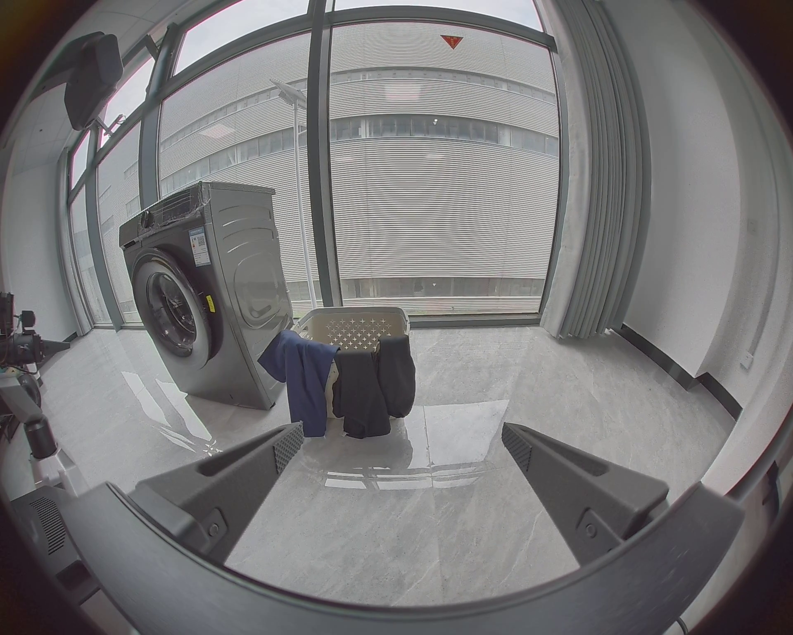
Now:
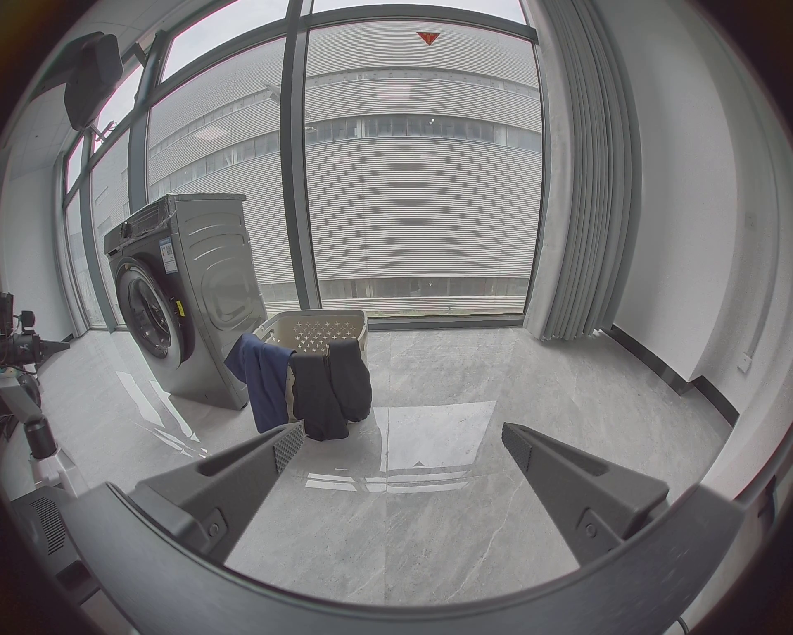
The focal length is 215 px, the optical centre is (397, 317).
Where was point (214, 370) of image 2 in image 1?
[244, 368]
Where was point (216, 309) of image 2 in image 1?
[248, 306]
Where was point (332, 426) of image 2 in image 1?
[376, 423]
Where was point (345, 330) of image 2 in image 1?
[380, 327]
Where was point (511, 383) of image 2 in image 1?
[534, 379]
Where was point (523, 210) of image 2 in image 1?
[540, 212]
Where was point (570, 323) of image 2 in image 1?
[585, 322]
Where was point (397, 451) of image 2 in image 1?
[437, 445]
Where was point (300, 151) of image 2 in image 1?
[326, 146]
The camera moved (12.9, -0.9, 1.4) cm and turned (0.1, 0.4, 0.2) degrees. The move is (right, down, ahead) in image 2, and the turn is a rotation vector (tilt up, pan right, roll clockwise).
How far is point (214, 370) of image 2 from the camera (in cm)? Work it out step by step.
Same point in image 1: (244, 368)
Lens distortion: too large to triangulate
Estimated depth ≈ 62.1 cm
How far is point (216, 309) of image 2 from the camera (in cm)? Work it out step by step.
Same point in image 1: (248, 306)
Lens distortion: too large to triangulate
Estimated depth ≈ 62.8 cm
